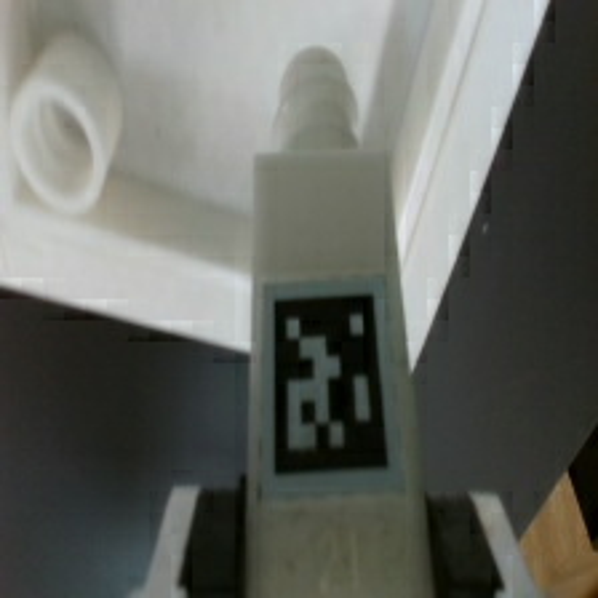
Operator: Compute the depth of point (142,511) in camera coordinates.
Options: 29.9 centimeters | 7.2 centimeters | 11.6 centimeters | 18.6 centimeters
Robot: 29.9 centimeters
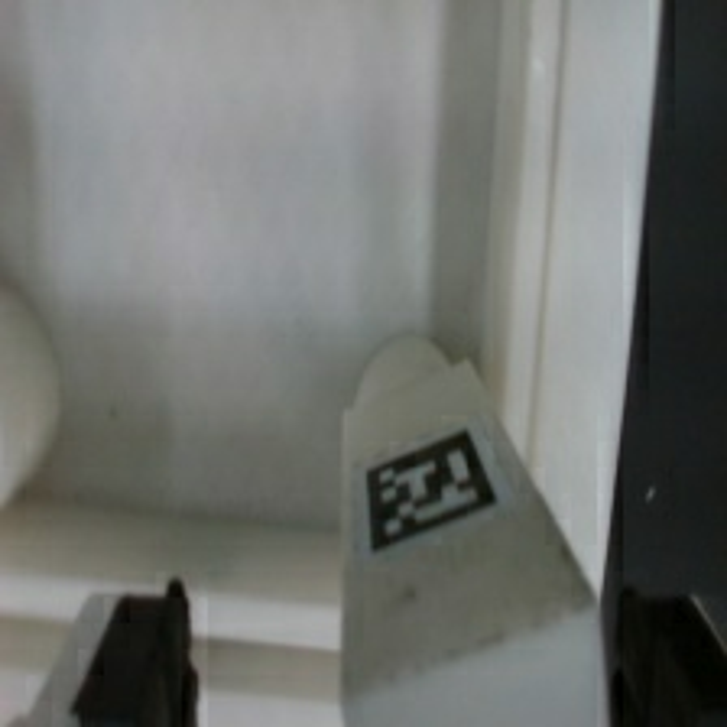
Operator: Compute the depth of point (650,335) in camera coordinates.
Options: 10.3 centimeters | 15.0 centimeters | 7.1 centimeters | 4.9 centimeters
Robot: 15.0 centimeters
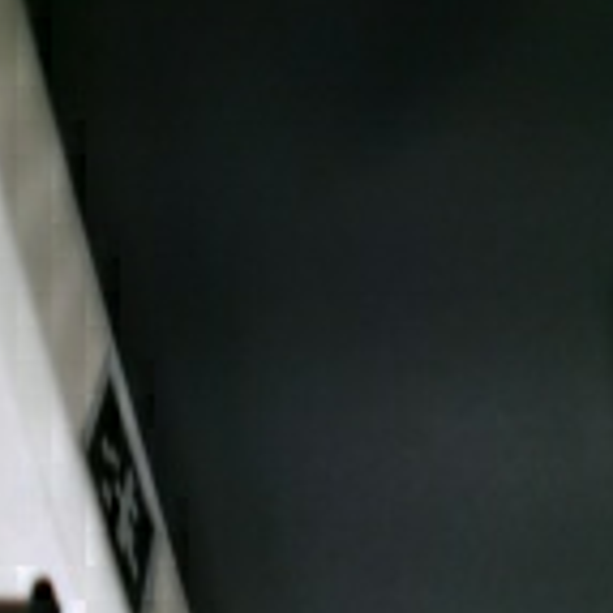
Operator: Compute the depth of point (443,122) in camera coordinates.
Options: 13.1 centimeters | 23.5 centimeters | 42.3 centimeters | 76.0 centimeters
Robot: 13.1 centimeters
